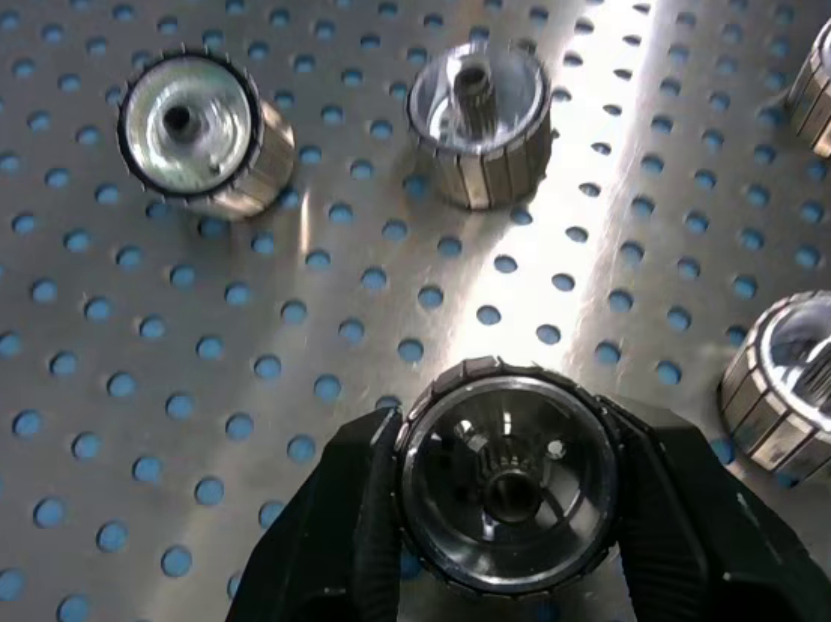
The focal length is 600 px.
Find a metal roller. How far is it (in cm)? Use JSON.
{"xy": [821, 392], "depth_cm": 11.8}
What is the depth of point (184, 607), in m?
0.124
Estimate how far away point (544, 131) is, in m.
0.153
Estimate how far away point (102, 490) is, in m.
0.134
